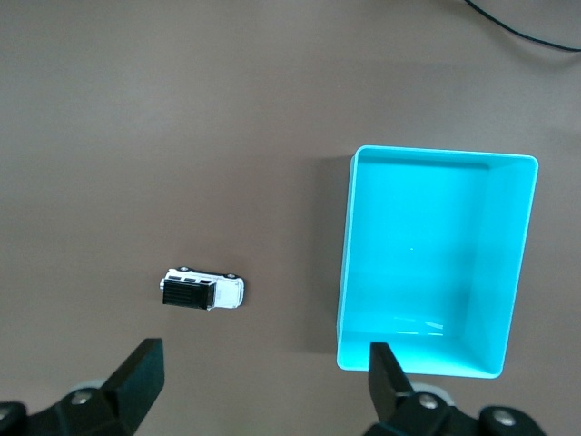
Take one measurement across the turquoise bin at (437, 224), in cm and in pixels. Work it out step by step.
Physical span ≈ 24.8 cm
Opposite edges: (343, 254), (519, 269)
Span in the image = √((519 − 343)² + (269 − 254)²) = 177 px
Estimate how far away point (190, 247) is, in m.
0.584
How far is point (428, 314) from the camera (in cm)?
59.7
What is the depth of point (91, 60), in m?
0.536
